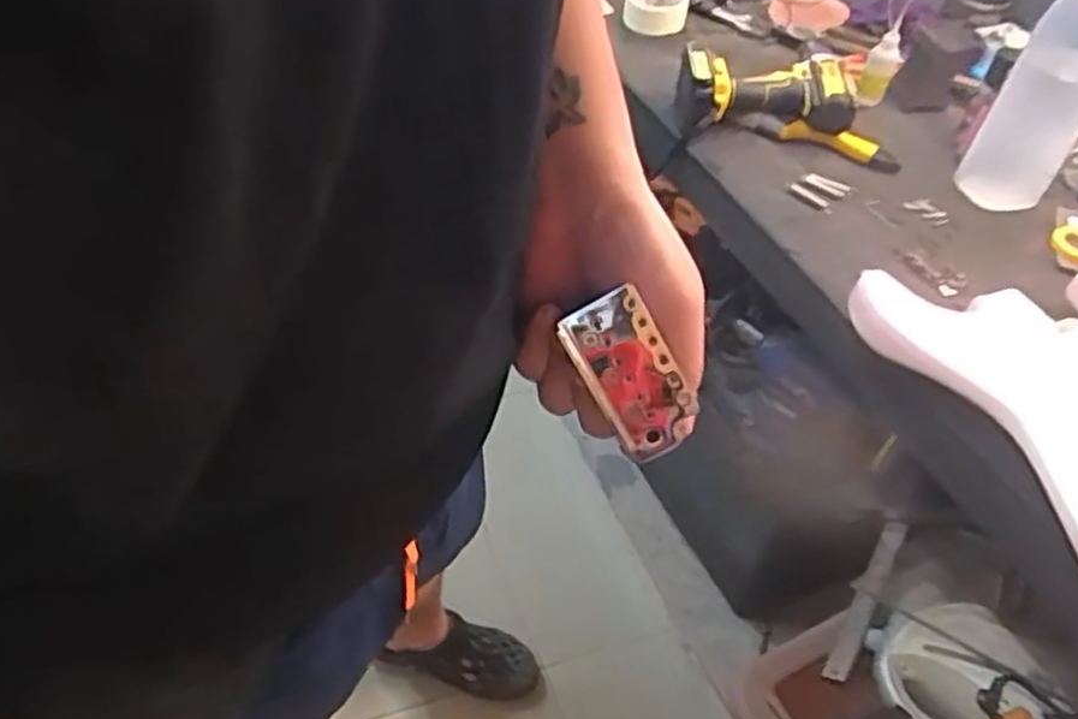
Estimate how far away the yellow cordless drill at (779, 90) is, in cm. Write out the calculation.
Edge pixels: (675, 95), (856, 95)
Real span ~ 22.7 cm
Span in the image = 856 - 675 = 181 px
Focal length ~ 830 px
Distance from the camera = focal length * real span / span in the image = 830 * 22.7 / 181 = 104.1 cm
